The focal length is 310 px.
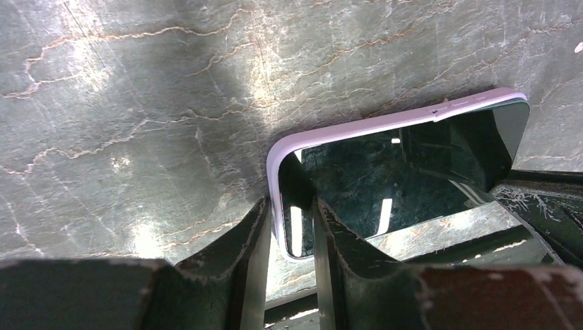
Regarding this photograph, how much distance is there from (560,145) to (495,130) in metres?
0.109

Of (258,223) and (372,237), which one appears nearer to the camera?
(258,223)

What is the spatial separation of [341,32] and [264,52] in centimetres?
3.4

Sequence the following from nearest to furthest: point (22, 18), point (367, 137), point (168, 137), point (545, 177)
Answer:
point (22, 18) → point (168, 137) → point (367, 137) → point (545, 177)

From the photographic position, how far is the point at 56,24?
0.093 meters

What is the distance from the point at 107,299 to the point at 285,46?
0.357ft

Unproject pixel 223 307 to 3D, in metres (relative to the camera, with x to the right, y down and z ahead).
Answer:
(-0.011, 0.023, 0.050)

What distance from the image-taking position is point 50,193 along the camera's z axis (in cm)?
11.6

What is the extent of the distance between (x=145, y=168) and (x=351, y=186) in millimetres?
95

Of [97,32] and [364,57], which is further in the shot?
[364,57]

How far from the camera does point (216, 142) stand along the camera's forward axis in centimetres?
13.0

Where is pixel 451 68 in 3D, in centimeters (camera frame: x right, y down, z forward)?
(8.2, -4.9, 15.5)

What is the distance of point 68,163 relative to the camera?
113 mm

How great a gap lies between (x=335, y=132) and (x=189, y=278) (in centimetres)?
10.9

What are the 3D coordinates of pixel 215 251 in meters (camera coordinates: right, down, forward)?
(-0.021, 0.024, 0.085)

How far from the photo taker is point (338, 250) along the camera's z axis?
85 millimetres

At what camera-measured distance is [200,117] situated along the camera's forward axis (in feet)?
0.401

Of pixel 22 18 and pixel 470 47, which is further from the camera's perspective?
pixel 470 47

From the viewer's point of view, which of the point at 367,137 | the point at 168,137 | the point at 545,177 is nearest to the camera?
the point at 168,137

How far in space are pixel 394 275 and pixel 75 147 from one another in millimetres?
119

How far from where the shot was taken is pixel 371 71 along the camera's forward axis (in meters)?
0.139

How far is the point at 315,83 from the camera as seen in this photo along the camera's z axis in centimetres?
13.2

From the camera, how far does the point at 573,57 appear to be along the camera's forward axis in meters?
0.183
